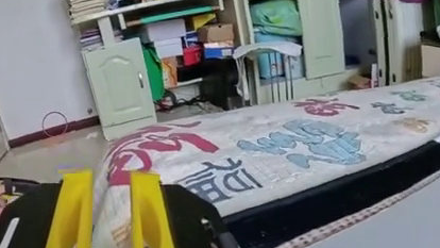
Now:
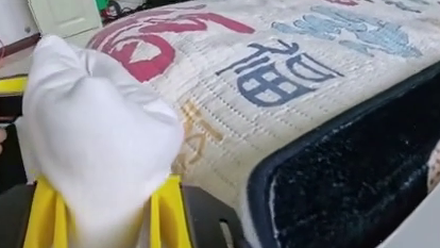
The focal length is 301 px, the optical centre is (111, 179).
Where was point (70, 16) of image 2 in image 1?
[127, 105]
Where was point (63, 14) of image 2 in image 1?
[121, 102]
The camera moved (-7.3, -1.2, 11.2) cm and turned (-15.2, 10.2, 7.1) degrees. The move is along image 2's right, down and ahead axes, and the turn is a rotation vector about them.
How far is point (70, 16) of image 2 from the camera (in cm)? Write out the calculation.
Match in image 1: (127, 105)
Lens distortion: too large to triangulate
Estimated depth ≈ 164.4 cm
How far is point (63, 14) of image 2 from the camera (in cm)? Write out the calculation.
Match in image 1: (121, 102)
Lens distortion: too large to triangulate
Estimated depth ≈ 162.2 cm
